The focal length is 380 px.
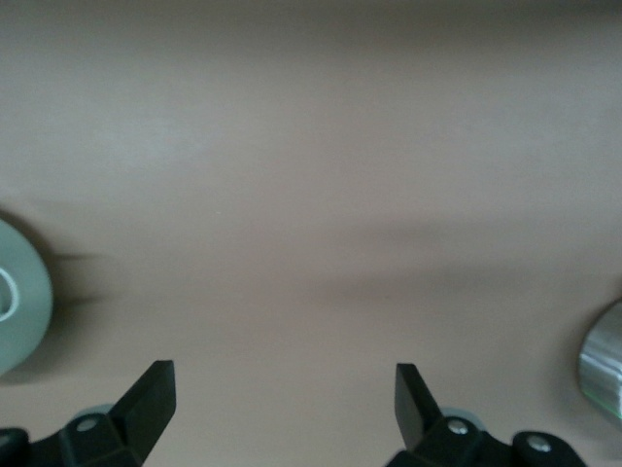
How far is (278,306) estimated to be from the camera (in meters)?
0.559

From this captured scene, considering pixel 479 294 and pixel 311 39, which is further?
pixel 479 294

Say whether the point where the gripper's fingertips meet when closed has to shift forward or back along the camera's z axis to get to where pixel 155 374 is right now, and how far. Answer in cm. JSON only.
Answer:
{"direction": "back", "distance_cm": 2.9}

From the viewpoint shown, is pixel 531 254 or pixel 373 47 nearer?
pixel 373 47

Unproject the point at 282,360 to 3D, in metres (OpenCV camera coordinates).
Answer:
(-0.048, 0.192, 0.574)

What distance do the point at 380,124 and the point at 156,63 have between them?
0.310 meters

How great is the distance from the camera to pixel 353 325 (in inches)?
22.37

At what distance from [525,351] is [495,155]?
31.1 centimetres

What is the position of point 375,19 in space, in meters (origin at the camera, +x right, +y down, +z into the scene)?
(0.082, -0.285, 0.496)

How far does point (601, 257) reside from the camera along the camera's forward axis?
1.853 feet

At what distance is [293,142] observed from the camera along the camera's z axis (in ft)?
1.702

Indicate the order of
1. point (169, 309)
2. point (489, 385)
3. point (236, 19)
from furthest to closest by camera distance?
1. point (489, 385)
2. point (169, 309)
3. point (236, 19)

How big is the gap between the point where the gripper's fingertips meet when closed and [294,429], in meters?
0.499

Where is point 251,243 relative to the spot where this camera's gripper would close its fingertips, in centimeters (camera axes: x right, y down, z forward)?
(-7.9, -4.7, 37.7)

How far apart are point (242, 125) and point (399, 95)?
0.219 m

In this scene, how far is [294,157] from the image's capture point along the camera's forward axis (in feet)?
1.713

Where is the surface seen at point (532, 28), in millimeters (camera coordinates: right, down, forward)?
(296, -280, 505)

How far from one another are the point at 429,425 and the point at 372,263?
0.444 meters

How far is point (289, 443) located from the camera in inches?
23.59

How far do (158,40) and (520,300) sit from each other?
25.01 inches

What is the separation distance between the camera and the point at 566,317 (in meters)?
0.580

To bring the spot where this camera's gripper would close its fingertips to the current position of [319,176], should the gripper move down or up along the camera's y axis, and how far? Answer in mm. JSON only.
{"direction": "up", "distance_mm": 142}

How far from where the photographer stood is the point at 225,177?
1.718 ft

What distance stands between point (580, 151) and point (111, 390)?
0.783 meters

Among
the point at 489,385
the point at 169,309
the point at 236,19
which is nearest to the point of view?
the point at 236,19

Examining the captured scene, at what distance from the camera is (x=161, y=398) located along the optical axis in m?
0.138

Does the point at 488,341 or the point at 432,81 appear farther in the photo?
the point at 488,341
